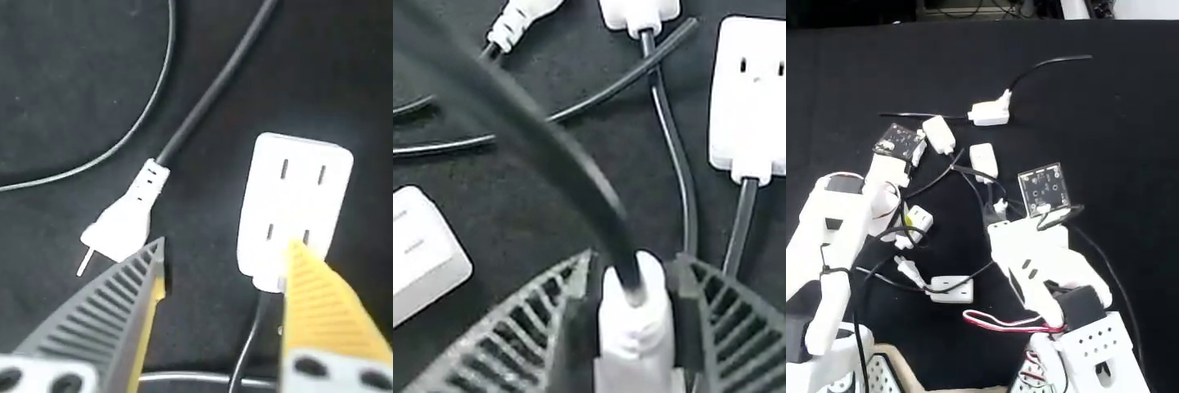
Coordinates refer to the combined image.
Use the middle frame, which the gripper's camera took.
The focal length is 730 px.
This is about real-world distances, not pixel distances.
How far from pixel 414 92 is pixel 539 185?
0.062 m

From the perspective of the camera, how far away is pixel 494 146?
0.252m

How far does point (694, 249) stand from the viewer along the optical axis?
8.47 inches

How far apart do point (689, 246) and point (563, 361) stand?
0.114 metres

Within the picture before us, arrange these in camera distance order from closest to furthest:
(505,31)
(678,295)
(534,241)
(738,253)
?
(678,295) → (738,253) → (534,241) → (505,31)

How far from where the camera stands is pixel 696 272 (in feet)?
0.414

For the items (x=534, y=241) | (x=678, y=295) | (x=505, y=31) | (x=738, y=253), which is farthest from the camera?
(x=505, y=31)

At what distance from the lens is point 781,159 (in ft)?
0.703

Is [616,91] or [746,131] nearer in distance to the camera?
[746,131]

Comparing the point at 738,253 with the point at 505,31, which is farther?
the point at 505,31

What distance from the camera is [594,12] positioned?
0.271 metres

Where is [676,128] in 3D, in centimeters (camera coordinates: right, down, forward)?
(2.9, -2.3, 24.2)

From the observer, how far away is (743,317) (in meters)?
0.113

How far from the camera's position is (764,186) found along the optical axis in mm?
226

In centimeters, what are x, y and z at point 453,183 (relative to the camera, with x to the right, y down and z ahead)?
(-4.4, -0.4, 24.9)

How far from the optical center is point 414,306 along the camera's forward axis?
22.5 cm

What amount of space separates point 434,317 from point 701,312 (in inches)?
5.25

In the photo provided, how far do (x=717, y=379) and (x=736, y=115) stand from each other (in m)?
0.135

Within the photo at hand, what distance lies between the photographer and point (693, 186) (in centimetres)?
22.5

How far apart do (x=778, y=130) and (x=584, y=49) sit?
0.083 m

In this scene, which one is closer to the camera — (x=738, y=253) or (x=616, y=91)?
(x=738, y=253)

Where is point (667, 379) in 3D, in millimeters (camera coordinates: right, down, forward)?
(13, 31, 124)
